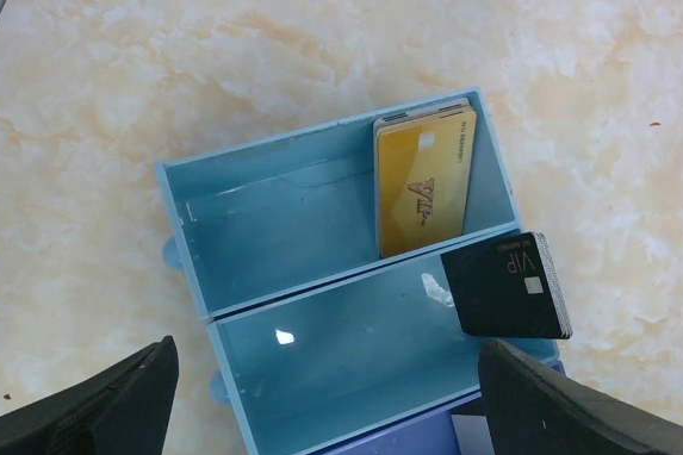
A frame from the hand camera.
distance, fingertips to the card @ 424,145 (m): 0.156
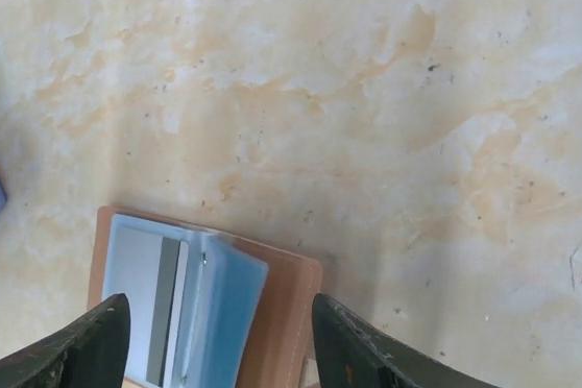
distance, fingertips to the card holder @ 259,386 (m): 0.063
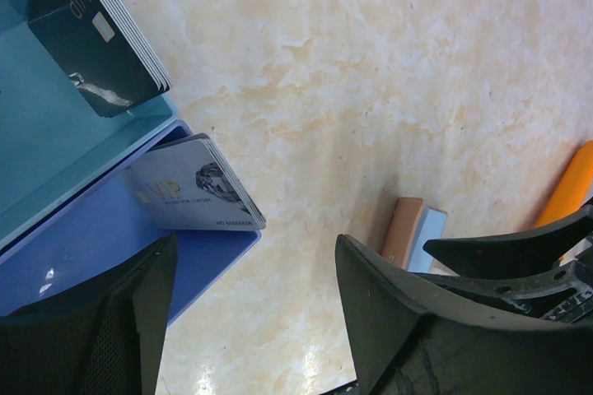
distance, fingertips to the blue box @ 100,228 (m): 0.111
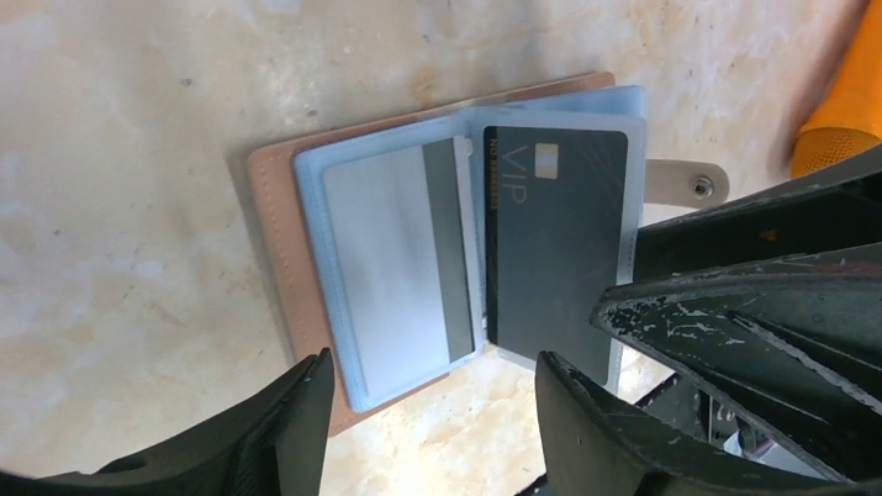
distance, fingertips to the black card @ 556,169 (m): 0.072
